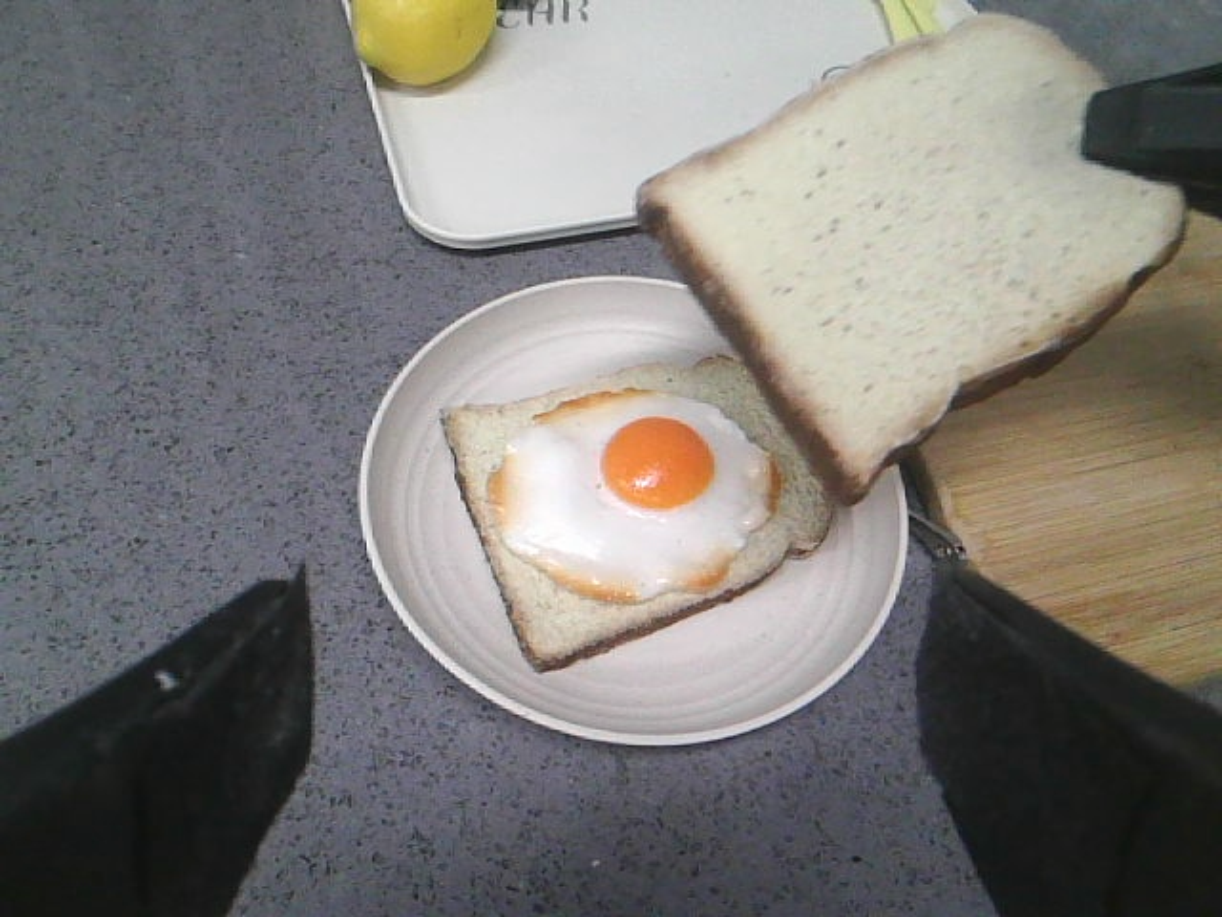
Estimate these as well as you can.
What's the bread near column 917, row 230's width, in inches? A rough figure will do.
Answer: approx. 5 inches
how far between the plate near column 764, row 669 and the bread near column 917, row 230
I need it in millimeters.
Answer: approx. 153 millimeters
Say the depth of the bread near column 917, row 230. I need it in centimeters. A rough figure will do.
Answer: approx. 27 centimeters
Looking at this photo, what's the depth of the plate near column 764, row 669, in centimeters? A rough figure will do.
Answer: approx. 32 centimeters
